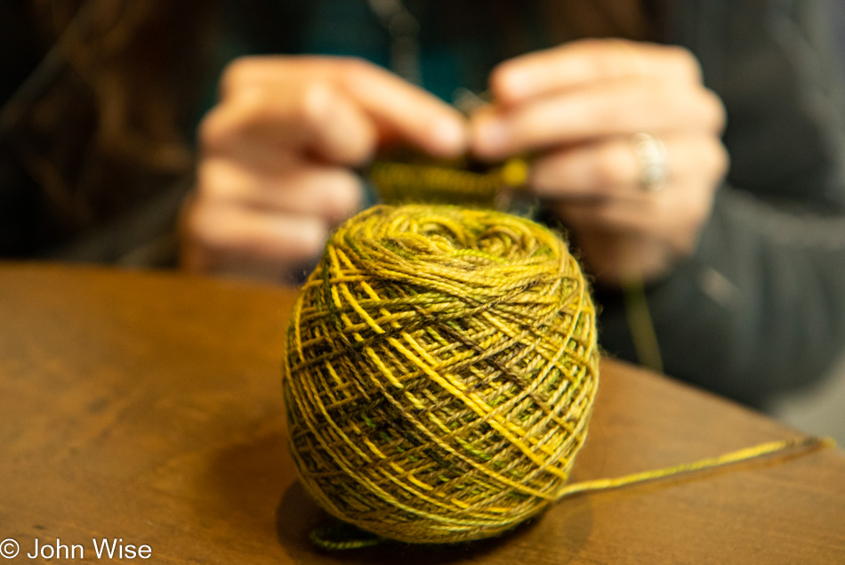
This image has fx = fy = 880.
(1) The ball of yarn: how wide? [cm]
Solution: 8.6 centimetres
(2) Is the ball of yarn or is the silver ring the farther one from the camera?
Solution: The silver ring
